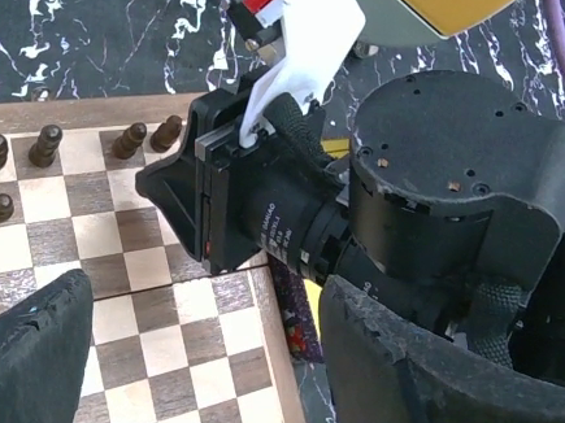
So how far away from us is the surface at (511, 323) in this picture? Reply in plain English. From the viewpoint of this photo, the surface at (511, 323) is 215 mm away.
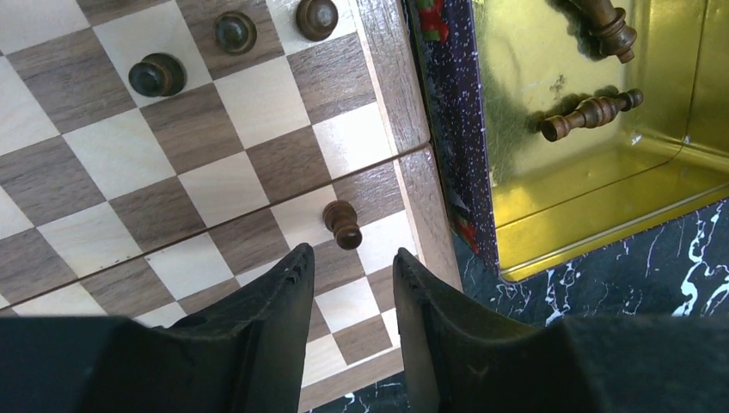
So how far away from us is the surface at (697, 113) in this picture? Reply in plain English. From the viewpoint of this photo, the surface at (697, 113) is 230 mm away.
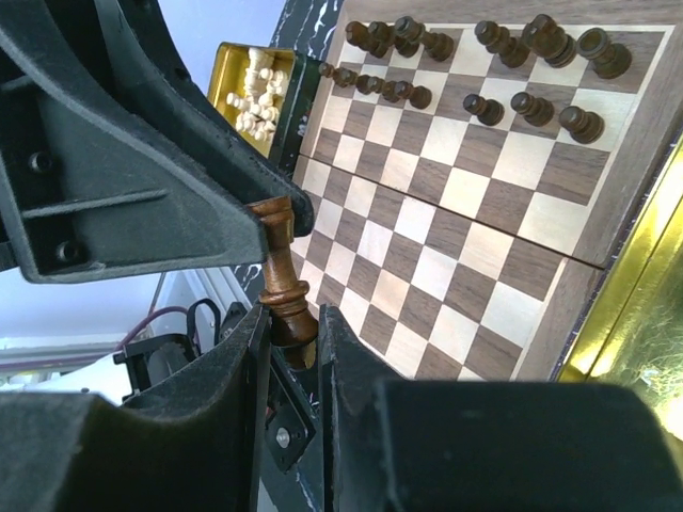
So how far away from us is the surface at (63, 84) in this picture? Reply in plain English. From the viewpoint of this photo, the surface at (63, 84) is 126 mm away.
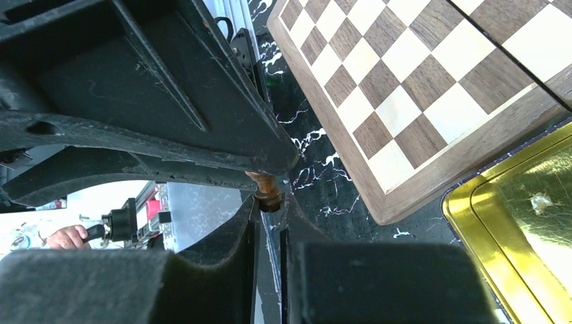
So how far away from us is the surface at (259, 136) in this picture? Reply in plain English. From the viewpoint of this photo, the surface at (259, 136) is 108 mm away.
